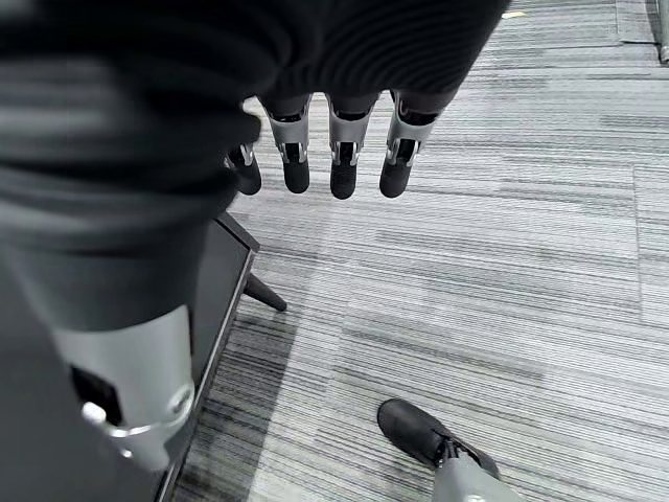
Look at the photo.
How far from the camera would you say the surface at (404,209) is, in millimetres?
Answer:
approximately 703 mm
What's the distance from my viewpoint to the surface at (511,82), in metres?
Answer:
approximately 0.754 m
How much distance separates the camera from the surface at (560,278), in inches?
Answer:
approximately 22.5 in
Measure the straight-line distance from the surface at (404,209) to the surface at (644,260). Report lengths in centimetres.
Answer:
approximately 41.2 cm
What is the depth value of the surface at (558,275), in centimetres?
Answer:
approximately 57.5 cm
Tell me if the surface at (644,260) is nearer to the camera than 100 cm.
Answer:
yes
